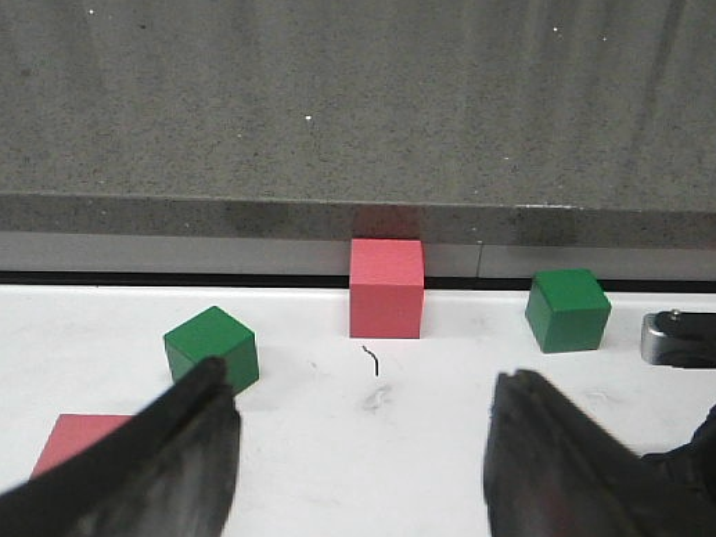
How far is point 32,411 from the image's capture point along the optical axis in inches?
19.99

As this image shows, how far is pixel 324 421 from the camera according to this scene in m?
0.50

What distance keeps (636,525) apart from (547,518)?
0.073ft

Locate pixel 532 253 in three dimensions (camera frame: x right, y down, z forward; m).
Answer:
(0.156, -0.013, 0.602)

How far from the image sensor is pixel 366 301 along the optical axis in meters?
0.54

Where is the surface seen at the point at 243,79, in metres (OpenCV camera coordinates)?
(-0.126, -0.207, 0.746)

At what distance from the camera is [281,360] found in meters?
0.55

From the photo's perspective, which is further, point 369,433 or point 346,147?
point 346,147

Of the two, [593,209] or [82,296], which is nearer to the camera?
[593,209]

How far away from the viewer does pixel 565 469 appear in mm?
89

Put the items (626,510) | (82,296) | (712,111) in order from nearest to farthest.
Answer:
(626,510) → (82,296) → (712,111)

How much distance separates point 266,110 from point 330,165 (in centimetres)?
12.7

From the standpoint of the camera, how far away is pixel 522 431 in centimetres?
10.3

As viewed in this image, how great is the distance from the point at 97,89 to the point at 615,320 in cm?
56.4

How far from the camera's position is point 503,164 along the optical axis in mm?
613

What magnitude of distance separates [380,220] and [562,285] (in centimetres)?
16.0

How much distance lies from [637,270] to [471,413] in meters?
0.22

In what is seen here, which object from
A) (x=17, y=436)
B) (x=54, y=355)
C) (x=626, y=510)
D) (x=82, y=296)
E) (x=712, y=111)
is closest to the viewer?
(x=626, y=510)

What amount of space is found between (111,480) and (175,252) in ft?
1.80

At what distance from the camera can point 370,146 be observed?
637 millimetres

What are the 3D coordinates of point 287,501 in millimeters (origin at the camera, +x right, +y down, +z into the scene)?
(-46, 153, 453)

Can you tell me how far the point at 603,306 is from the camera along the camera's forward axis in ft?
1.74

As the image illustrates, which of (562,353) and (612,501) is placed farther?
(562,353)
